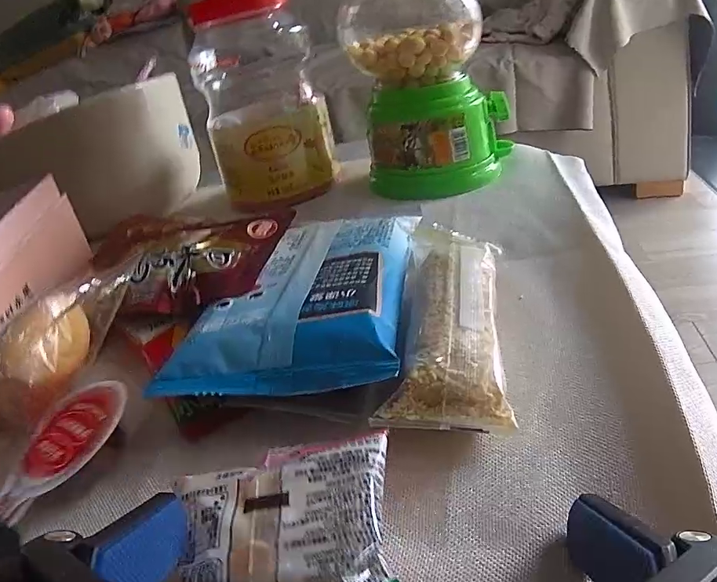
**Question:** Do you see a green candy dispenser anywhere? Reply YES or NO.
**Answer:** YES

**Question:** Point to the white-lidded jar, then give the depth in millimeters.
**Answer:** The camera can't see the white-lidded jar from here.

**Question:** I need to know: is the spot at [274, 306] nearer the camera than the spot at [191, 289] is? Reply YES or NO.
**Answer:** YES

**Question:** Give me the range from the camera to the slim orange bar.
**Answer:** I can't find the slim orange bar in this picture.

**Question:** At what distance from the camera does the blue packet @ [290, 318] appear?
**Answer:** ~210 millimeters

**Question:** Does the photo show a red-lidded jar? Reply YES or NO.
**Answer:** YES

